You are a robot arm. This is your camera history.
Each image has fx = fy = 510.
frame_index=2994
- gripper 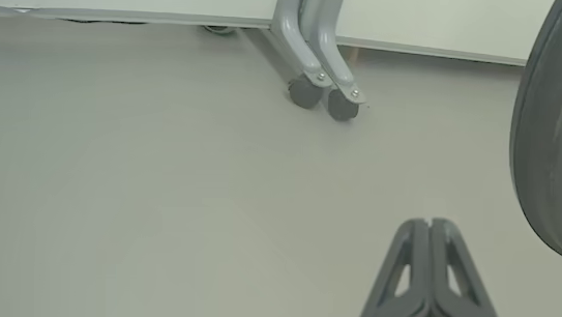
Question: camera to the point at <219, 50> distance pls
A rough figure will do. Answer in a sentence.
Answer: The distance between the lens and the point at <219, 50> is 107 centimetres.

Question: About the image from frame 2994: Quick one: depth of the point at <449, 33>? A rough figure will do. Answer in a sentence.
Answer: From the look of it, the point at <449, 33> is 116 centimetres from the camera.

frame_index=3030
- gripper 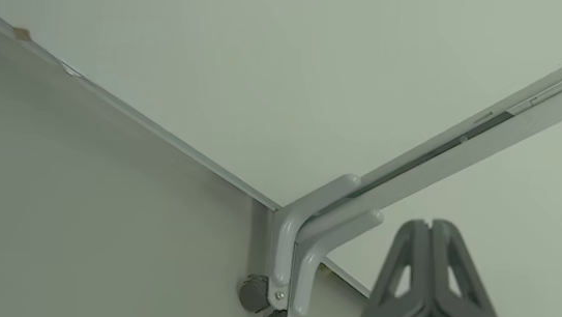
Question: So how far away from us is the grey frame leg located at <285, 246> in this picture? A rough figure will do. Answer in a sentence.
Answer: The distance between the lens and the grey frame leg located at <285, 246> is 96 centimetres.

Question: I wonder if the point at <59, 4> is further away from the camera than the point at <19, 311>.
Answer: Yes

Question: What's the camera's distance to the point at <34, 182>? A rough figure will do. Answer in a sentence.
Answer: The point at <34, 182> appears at a camera distance of 76 centimetres.

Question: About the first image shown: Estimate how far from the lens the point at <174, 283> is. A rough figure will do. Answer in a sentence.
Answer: From where the picture was taken, the point at <174, 283> is about 64 centimetres away.

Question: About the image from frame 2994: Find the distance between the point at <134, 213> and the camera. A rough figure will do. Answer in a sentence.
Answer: In camera coordinates, the point at <134, 213> has a depth of 71 centimetres.

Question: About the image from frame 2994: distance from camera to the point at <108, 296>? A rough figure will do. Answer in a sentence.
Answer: Relative to the camera, the point at <108, 296> sits at a depth of 61 centimetres.

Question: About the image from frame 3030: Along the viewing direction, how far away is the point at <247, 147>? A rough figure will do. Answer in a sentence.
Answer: From the lens, the point at <247, 147> is about 90 centimetres away.

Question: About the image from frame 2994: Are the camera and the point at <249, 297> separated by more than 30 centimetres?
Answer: Yes

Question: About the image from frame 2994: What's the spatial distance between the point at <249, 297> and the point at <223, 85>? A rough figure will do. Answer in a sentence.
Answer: A string stretched from the point at <249, 297> to the point at <223, 85> would measure 46 centimetres.

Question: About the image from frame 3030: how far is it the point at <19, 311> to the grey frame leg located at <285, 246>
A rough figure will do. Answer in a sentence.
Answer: Between the point at <19, 311> and the grey frame leg located at <285, 246>, the distance is 42 centimetres.

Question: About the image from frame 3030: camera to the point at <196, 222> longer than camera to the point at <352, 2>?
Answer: Yes

